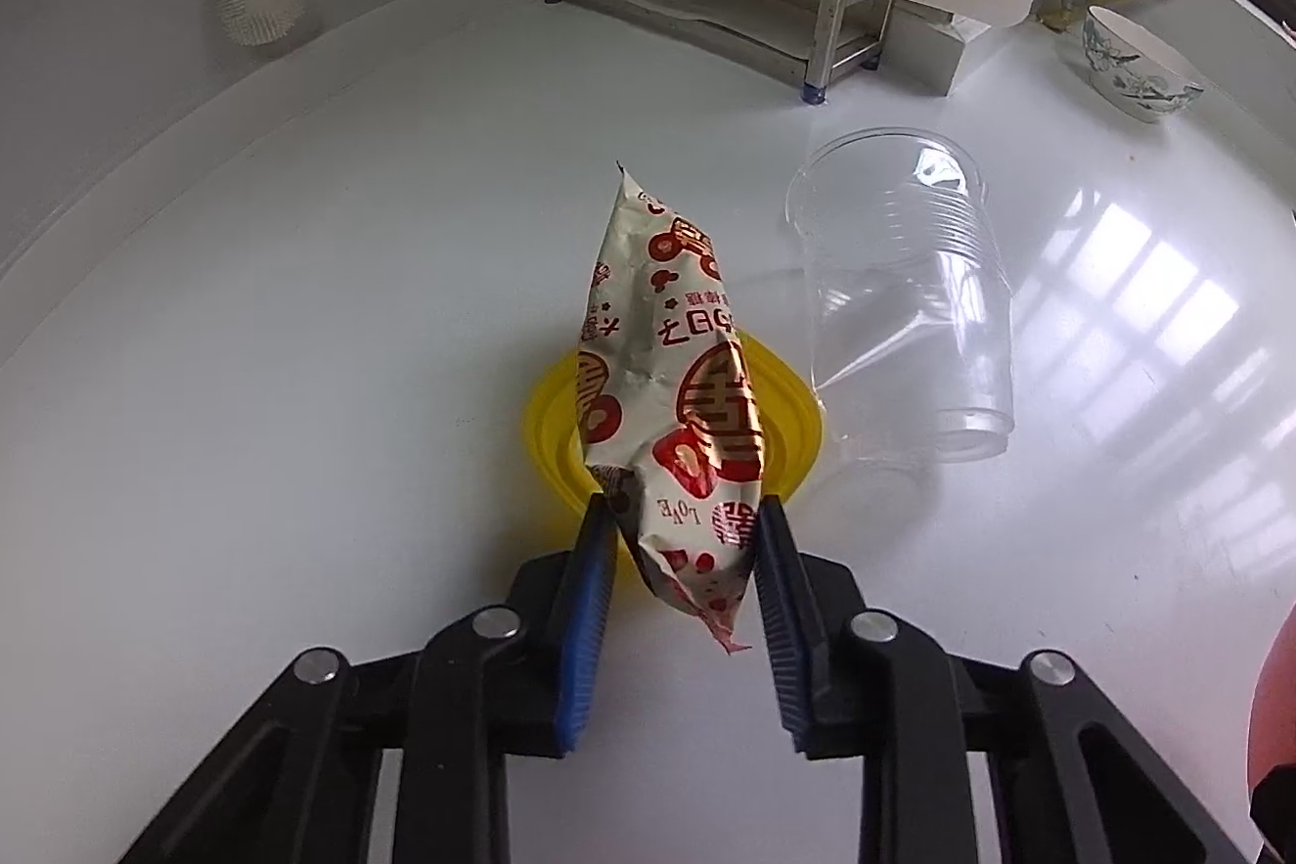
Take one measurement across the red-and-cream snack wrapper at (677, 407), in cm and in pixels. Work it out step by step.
Physical size: about 3.7 cm
Endpoints: (579, 432), (752, 389)
Apparent size = sqrt((752 - 579)^2 + (432 - 389)^2) = 178 px
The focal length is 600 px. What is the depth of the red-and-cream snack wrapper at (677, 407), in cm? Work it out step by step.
Distance = focal length * physical size / apparent size = 600 * 3.7 / 178 = 12.5 cm
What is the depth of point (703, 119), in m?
0.273
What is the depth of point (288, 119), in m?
0.267
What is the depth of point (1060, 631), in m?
0.143
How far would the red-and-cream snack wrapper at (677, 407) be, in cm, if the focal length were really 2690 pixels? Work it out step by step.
Distance = focal length * physical size / apparent size = 2690 * 3.7 / 178 = 55.9 cm
